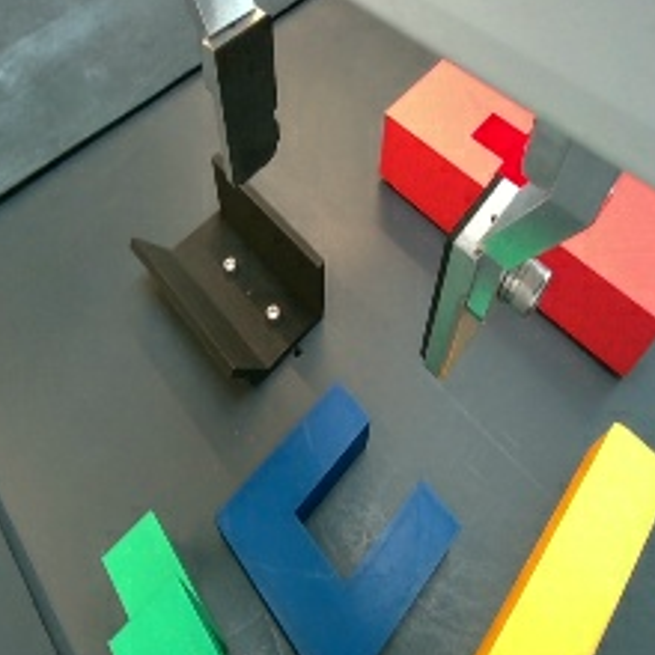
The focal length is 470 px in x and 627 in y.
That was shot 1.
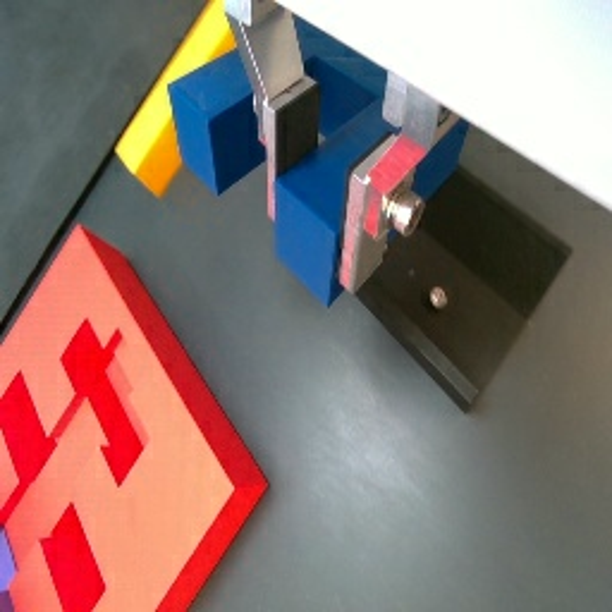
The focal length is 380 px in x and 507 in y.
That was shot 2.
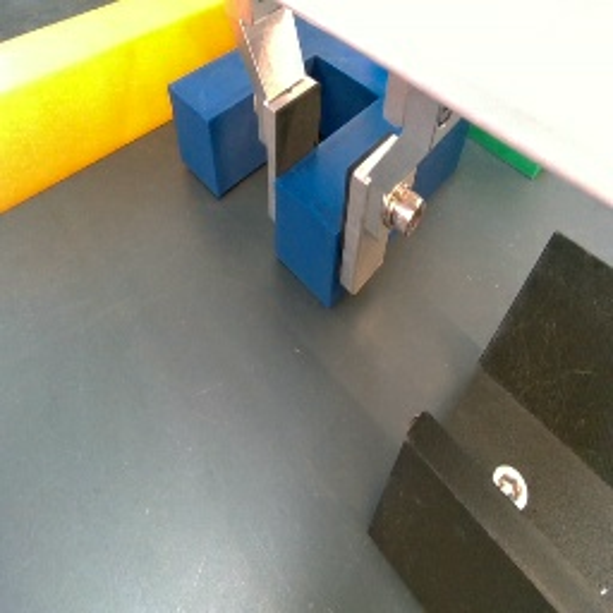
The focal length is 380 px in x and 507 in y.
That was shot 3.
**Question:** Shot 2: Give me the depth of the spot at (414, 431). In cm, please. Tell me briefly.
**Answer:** Roughly 24.6 cm.

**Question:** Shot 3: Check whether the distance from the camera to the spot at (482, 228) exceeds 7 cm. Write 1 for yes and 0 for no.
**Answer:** 1

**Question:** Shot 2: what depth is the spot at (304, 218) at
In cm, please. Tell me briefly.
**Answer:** Around 14.3 cm.

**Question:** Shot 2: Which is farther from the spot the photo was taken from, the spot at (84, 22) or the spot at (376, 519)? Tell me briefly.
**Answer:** It would be the spot at (84, 22).

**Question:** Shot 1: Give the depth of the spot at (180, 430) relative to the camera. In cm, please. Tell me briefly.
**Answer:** It's 31.4 cm away.

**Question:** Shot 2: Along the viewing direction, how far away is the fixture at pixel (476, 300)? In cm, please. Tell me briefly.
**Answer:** Around 24.3 cm.

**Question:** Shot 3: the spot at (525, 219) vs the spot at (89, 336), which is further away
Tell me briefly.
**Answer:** I think the spot at (525, 219).

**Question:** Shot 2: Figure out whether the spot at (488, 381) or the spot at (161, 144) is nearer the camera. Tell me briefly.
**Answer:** Going with the spot at (488, 381).

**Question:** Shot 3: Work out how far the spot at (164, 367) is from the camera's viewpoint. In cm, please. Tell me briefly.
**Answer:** It's about 13.4 cm away.

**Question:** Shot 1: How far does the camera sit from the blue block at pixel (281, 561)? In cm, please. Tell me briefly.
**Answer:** That's 24.9 cm.

